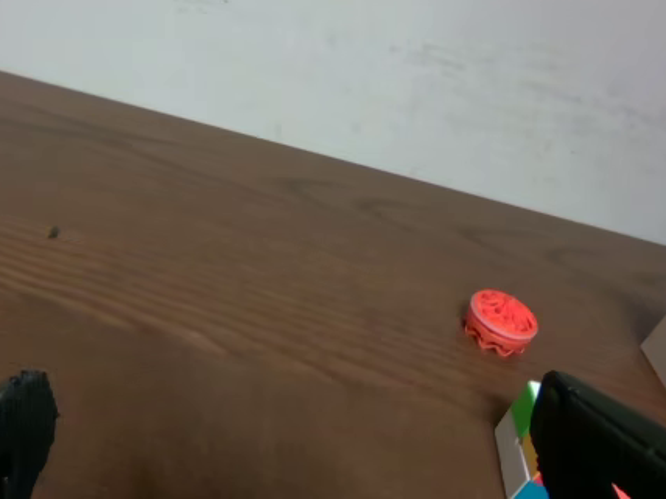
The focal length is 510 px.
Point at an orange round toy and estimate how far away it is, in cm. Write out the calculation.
Location: (501, 322)
Edge pixels: (468, 311), (534, 335)
Size in pixels = sqrt((534 - 468)**2 + (335 - 311)**2) = 70 px
Actual size ~ 5.0 cm
Distance = focal length * actual size / size in pixels = 510 * 5.0 / 70 = 36.4 cm
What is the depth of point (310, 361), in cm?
33.4
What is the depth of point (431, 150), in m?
0.59
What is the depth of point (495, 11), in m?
0.51
